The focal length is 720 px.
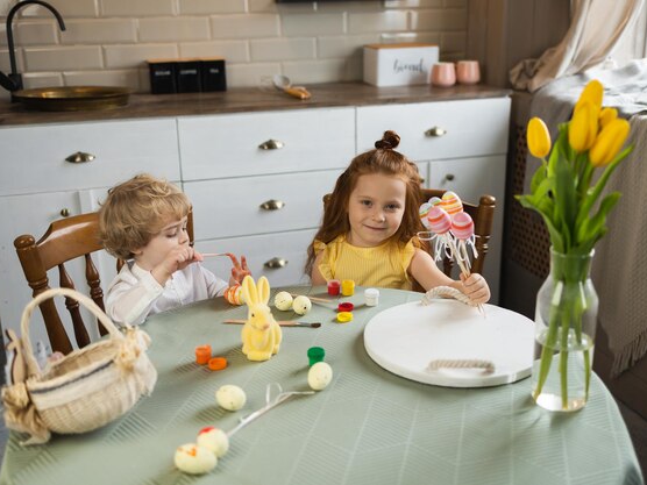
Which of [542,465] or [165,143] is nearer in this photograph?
[542,465]

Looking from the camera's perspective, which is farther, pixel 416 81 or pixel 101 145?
pixel 416 81

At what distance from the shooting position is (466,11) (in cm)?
317

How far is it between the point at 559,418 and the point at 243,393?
0.48m

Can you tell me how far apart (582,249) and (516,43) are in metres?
2.10

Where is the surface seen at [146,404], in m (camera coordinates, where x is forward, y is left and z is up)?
(1.15, 0.28, -0.26)

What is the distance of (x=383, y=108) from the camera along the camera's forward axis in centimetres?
262

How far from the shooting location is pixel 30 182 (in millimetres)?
2357

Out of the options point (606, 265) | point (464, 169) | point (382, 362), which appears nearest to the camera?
point (382, 362)

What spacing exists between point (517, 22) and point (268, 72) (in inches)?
40.6

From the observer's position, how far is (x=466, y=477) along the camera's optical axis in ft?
3.14

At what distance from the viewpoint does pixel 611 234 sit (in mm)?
2277

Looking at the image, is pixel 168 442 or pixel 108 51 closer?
pixel 168 442

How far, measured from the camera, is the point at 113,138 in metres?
2.39

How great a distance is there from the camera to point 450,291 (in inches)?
55.0

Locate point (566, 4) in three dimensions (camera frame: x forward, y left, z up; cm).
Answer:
(287, -97, 96)

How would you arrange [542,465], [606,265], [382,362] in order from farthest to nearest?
[606,265] > [382,362] > [542,465]

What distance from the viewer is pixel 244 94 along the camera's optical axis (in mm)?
2777

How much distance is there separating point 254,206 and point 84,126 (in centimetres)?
63

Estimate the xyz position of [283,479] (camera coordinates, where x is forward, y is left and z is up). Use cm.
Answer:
(96, 5, -32)

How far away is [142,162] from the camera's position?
7.98ft

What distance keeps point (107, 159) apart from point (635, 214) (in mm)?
1687

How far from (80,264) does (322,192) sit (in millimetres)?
882
